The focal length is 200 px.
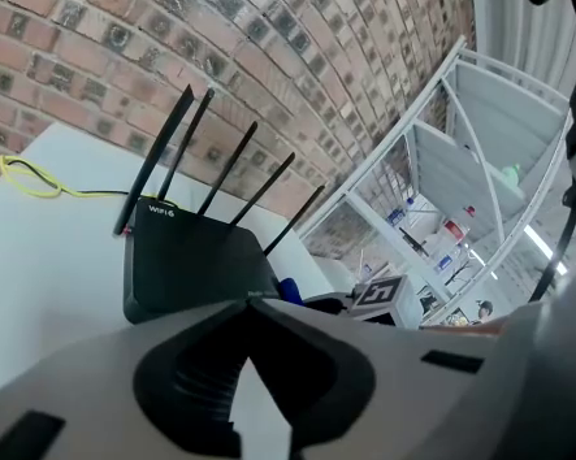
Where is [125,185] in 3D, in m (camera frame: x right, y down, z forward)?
(-0.299, -0.076, 0.280)

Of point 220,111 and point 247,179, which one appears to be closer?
point 220,111

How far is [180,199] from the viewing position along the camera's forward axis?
39.2 centimetres

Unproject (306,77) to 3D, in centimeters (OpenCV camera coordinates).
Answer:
(6.6, -40.7, 44.2)

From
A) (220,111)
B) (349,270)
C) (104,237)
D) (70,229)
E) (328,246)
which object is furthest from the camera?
(349,270)

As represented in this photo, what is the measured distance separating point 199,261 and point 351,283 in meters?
1.435

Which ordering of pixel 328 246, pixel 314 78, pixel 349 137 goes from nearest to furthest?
pixel 314 78, pixel 349 137, pixel 328 246

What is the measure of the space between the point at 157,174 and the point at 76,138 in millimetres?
202

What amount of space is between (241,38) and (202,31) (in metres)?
0.088

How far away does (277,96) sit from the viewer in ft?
1.462

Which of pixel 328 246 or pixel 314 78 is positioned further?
pixel 328 246

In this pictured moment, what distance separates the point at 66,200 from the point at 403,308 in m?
0.460

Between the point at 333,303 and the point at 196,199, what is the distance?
377mm

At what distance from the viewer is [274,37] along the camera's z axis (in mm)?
325

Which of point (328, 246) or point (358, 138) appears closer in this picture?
point (358, 138)

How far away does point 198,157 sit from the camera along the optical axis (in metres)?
0.455

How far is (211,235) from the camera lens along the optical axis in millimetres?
313

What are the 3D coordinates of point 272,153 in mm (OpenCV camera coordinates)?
(-43, -235, 577)

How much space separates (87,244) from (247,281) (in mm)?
234

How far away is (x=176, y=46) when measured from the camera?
24.2 centimetres

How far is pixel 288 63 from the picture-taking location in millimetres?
388

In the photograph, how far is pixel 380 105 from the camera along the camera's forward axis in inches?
26.36

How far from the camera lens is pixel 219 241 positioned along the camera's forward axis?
1.045 feet
